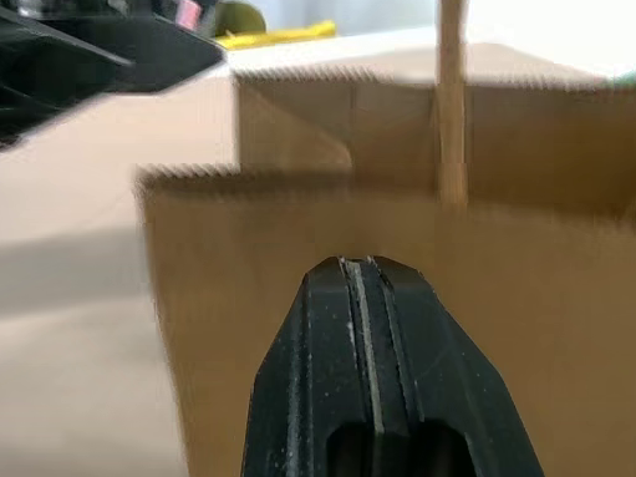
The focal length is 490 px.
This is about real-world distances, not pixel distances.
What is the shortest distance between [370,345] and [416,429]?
12 mm

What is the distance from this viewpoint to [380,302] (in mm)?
71

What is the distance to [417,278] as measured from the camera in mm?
76

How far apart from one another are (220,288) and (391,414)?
52 millimetres

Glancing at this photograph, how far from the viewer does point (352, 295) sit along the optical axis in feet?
0.234

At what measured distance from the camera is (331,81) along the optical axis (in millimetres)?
118

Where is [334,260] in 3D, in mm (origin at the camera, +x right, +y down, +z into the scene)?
(3, 4, 80)

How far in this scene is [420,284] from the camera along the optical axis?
0.074 m

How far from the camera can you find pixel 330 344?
0.207 ft

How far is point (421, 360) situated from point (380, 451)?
12mm

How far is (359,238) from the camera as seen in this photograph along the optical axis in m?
0.096

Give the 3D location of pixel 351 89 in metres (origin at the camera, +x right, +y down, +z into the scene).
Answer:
(0.008, -0.035, 0.115)

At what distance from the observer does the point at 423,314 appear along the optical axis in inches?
2.72

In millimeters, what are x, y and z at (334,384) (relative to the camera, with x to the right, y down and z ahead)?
(2, 17, 59)

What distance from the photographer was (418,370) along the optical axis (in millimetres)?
61
